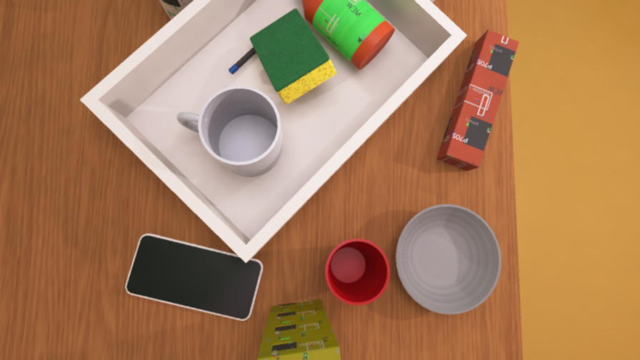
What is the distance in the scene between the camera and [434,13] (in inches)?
18.24

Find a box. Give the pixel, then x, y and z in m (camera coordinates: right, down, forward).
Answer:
(478,101), at (0.209, -0.104, 0.496)

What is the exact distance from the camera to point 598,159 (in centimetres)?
138.3

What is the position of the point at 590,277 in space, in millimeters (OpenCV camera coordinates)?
(956, 345, 1326)

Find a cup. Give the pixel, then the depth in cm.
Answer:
(357,271), 48.8 cm

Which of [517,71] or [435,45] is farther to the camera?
[517,71]

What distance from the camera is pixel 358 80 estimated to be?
521 millimetres

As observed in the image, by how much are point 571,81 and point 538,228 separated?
0.575m

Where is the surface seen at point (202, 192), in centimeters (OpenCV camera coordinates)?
(-15.3, 1.6, 48.7)

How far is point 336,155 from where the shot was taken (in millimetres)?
433

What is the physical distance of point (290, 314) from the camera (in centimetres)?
41.9

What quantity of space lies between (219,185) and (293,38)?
8.20 inches

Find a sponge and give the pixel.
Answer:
[292,56]

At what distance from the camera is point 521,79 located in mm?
1398

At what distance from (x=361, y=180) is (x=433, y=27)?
0.215 metres

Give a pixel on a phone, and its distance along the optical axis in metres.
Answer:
[194, 277], 0.468 metres

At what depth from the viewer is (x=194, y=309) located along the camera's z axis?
1.527ft

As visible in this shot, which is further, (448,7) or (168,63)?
(448,7)

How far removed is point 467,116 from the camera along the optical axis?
493mm

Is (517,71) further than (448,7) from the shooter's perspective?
Yes

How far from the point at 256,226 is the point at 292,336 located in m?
0.181
